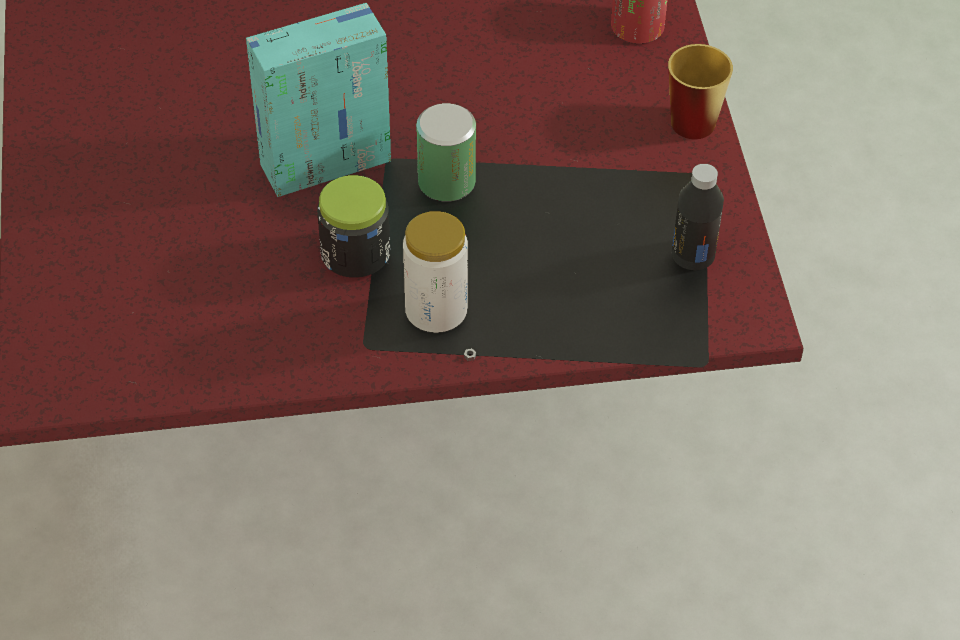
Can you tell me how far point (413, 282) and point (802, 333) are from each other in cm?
128.8

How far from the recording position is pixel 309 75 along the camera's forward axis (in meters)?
2.351

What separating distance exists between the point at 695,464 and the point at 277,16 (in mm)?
1057

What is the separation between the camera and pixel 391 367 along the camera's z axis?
231.4cm

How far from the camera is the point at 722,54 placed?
251.2cm

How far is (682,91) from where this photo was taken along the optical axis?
248.7 cm

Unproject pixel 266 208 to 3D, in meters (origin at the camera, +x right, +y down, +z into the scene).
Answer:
(-0.272, -0.142, 2.474)

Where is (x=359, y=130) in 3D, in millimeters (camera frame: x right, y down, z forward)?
(-153, -240, 2459)

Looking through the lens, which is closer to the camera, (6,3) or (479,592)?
(6,3)

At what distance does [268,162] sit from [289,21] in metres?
0.314

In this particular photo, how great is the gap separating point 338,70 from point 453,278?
1.006 ft

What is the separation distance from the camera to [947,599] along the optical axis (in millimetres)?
3061

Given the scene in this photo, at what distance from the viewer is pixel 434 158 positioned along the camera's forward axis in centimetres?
242.1

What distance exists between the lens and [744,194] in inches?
98.30

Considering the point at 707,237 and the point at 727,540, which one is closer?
the point at 707,237

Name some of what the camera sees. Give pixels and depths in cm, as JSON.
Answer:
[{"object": "bottle", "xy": [698, 220], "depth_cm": 234.3}, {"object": "can", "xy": [446, 152], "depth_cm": 240.9}]

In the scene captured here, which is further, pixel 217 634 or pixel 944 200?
pixel 944 200

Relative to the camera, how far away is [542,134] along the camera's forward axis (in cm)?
256.2
